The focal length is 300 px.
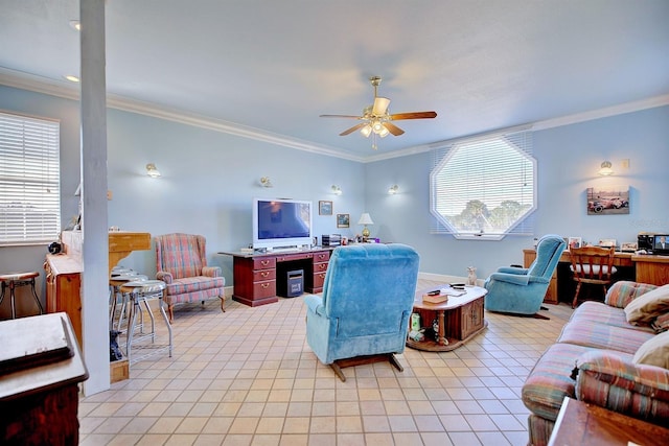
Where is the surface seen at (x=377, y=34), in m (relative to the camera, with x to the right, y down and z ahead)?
(0.37, -1.61, 2.56)

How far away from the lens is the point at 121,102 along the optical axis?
12.9 feet

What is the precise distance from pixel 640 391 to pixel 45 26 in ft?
14.1

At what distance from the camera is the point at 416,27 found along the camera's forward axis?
2471 millimetres

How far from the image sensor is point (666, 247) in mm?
3719

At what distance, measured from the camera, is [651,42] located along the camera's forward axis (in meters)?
2.69

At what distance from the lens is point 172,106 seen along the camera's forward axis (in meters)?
4.17

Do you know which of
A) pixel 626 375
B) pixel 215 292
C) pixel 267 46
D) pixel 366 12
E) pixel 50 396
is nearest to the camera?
pixel 50 396

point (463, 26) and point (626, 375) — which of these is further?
point (463, 26)

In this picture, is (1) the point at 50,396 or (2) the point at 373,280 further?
(2) the point at 373,280

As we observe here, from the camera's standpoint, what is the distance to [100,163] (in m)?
2.14

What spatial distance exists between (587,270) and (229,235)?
532cm

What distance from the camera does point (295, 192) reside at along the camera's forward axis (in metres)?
5.93

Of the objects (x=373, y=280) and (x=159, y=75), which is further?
(x=159, y=75)

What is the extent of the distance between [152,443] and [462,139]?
6009mm

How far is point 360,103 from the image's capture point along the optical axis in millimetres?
4039

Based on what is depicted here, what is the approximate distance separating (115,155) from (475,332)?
4.92 metres

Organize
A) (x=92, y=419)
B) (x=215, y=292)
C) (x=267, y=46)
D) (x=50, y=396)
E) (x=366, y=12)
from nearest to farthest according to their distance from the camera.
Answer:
1. (x=50, y=396)
2. (x=92, y=419)
3. (x=366, y=12)
4. (x=267, y=46)
5. (x=215, y=292)

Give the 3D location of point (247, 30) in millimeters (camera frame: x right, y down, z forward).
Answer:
(-736, -1622, 2529)

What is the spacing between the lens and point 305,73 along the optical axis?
3217 mm

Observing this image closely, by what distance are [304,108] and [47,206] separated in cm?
333

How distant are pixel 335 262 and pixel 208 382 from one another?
1.37m

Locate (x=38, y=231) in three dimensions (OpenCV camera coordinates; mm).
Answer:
(-3405, 96, 3447)
